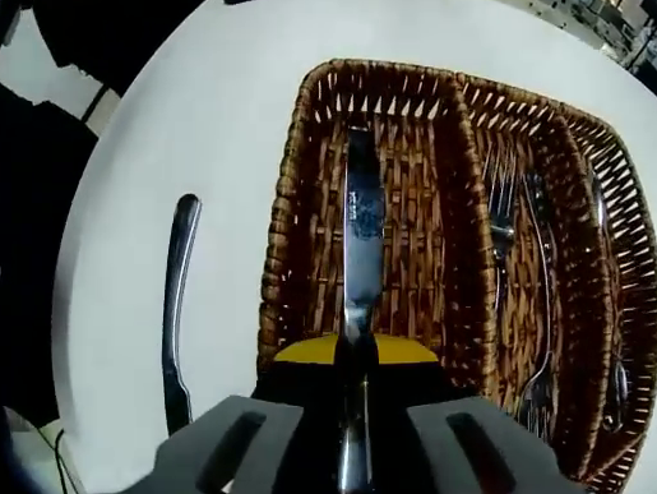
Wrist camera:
Measured in 3D, the distance from pixel (163, 404) to pixel (482, 166) is 0.266m.
Pixel (225, 336) appears at a camera distance of 0.145m.
Along the camera's viewing axis, pixel (482, 166) is 0.150m out.
Of the two, pixel (434, 169) and pixel (281, 333), the one nearest the camera is pixel (281, 333).
In camera coordinates, pixel (554, 232) has a depth of 0.134m.
The camera depth at pixel (434, 115) is 0.153m.
